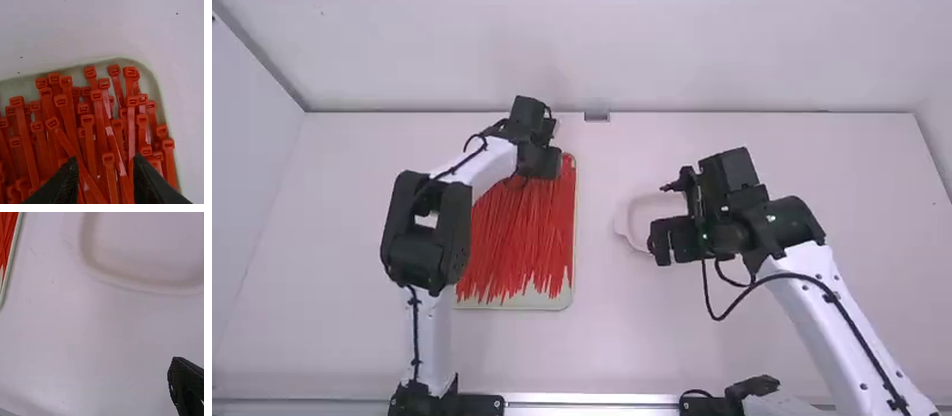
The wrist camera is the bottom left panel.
- camera to the dish at pixel column 155, row 241 distance pls
In cm, please. Roughly is fine. Tell me briefly.
- Roughly 28 centimetres.
- How do I reposition the tool tip sideways and up or down so it's aimed at the dish at pixel column 155, row 241, in cm? Roughly is fine. Tell me briefly.
- 11 centimetres to the right and 2 centimetres up, roughly.
